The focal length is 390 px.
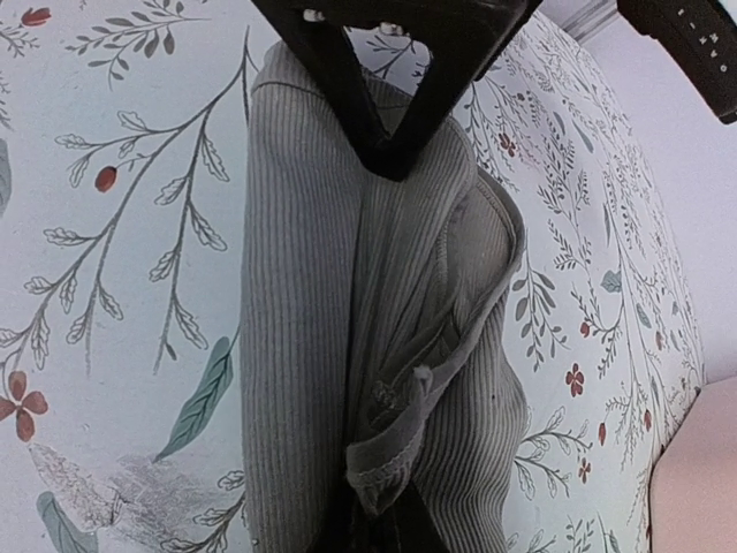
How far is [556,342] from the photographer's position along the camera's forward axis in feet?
0.547

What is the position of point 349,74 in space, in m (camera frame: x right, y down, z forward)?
(-0.006, -0.058, 0.104)

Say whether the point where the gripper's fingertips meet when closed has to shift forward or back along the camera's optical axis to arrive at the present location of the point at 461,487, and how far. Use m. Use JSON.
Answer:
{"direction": "forward", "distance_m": 0.017}

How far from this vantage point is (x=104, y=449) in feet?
0.228

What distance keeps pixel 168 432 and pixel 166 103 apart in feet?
0.312

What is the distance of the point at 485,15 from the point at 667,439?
309 mm

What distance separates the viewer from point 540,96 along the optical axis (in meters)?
0.252

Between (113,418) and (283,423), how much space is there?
41 mm

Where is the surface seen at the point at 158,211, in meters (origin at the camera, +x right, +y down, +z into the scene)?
(-0.057, -0.017, 0.094)

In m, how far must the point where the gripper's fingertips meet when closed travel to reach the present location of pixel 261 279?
0.059

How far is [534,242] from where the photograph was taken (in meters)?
0.180

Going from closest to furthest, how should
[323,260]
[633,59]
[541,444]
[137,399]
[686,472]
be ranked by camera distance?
[137,399] < [323,260] < [541,444] < [686,472] < [633,59]

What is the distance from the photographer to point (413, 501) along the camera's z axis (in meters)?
0.070

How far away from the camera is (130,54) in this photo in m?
0.100

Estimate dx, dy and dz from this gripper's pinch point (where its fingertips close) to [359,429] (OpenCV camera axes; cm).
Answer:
(-0.4, -1.2, 0.3)

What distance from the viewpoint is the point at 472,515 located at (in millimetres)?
111

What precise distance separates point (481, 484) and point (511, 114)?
200 millimetres

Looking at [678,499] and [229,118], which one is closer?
[229,118]

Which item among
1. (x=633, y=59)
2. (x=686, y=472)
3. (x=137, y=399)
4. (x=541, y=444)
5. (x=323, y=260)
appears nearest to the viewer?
(x=137, y=399)

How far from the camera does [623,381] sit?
19.6cm

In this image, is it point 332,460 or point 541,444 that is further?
point 541,444

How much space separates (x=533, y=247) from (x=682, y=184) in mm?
358

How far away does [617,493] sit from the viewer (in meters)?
0.165

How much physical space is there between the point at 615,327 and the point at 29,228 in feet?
0.902

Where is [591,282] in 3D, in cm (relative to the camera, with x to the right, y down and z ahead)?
(12.8, 0.5, 20.3)

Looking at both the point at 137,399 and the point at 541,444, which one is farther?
the point at 541,444

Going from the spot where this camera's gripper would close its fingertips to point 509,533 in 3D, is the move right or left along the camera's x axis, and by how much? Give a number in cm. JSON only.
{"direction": "right", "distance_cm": 5.2}
